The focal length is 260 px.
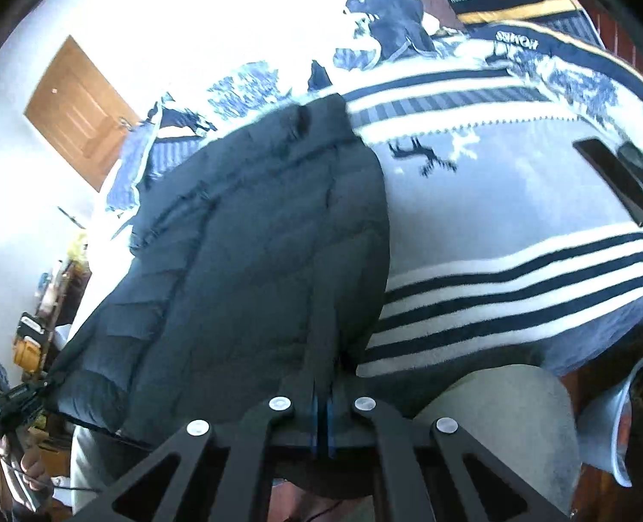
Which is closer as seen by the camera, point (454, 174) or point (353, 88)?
point (454, 174)

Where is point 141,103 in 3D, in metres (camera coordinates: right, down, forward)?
(-1.426, -1.315, 1.470)

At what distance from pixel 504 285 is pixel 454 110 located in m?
0.34

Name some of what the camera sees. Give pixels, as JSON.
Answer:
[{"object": "wooden door", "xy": [77, 109]}]

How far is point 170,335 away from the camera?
0.882 feet

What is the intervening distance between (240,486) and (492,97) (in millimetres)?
596

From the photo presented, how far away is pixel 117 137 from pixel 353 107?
2307mm

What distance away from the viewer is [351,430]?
68 mm

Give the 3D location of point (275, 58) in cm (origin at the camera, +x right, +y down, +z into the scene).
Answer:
(-14.8, -68.6, 68.5)

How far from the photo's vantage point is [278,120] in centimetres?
39.5

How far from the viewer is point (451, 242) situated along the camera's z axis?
0.23m

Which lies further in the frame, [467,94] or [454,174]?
[467,94]

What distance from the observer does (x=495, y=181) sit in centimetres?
24.8

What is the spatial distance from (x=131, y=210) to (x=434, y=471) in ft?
3.89

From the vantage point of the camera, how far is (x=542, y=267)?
0.18m

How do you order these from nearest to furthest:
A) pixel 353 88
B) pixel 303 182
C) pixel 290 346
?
1. pixel 290 346
2. pixel 303 182
3. pixel 353 88

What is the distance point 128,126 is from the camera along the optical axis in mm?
1581

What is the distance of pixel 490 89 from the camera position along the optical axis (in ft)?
1.23
